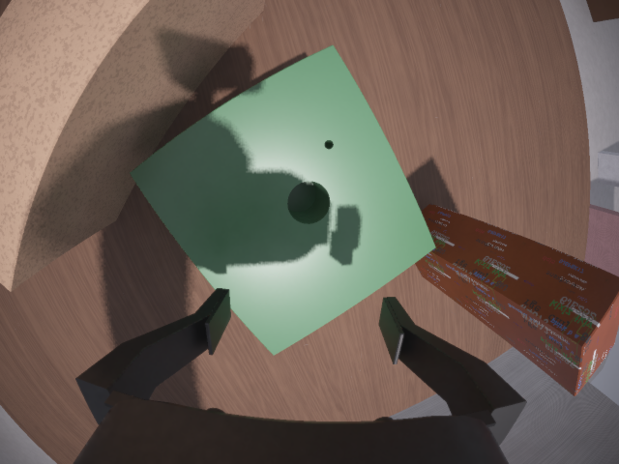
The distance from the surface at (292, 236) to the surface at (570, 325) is 15.3 cm.
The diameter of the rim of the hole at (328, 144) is 0.5 cm.
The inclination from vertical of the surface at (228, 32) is 0 degrees.
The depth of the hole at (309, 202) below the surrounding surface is 3.5 cm.
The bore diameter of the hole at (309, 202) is 2.4 cm.
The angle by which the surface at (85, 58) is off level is 0 degrees.
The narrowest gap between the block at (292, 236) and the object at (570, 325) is 0.7 cm.
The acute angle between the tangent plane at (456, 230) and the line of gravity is 0 degrees.
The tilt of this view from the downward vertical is 20 degrees.
